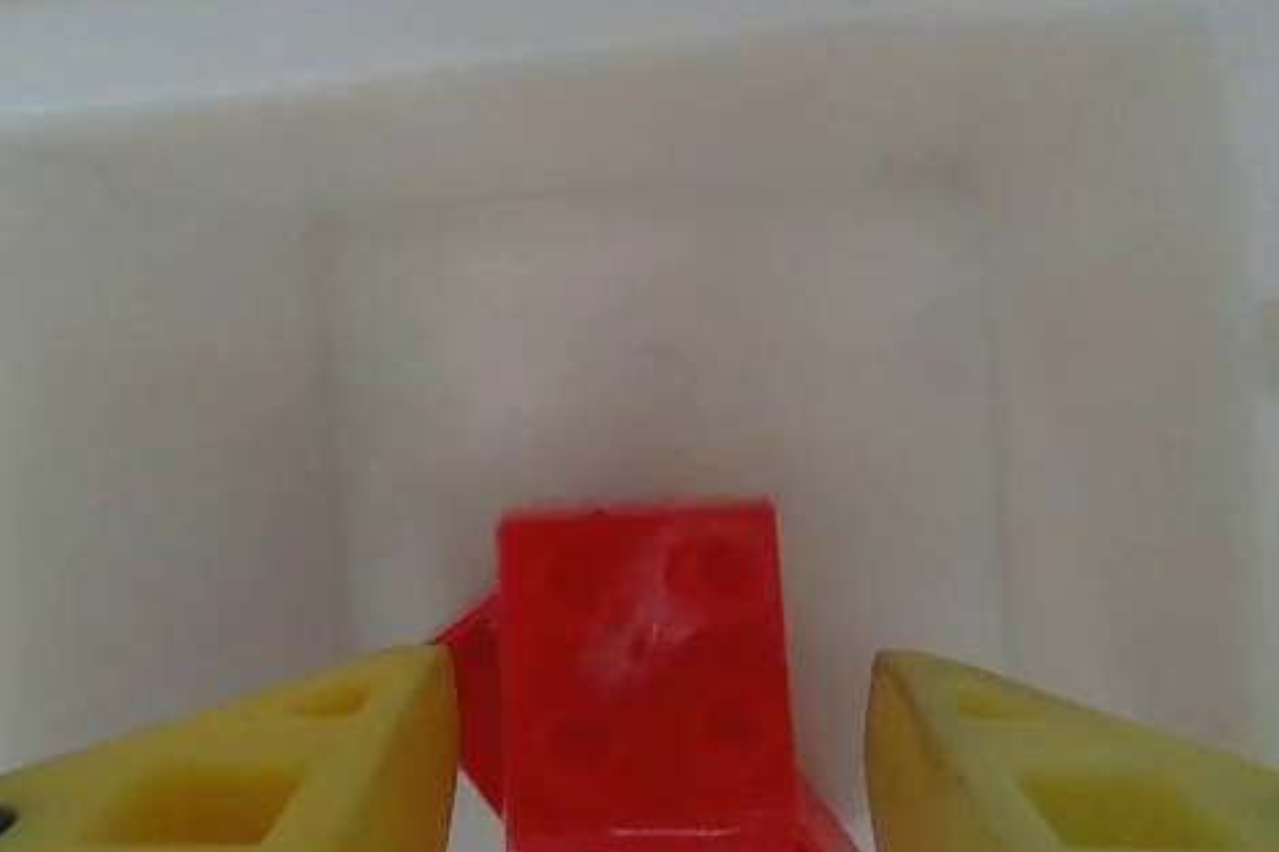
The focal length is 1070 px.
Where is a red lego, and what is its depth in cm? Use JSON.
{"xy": [649, 779], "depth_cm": 10.0}
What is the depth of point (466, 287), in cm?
15.9
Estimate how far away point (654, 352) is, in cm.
15.8
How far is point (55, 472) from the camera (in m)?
0.094
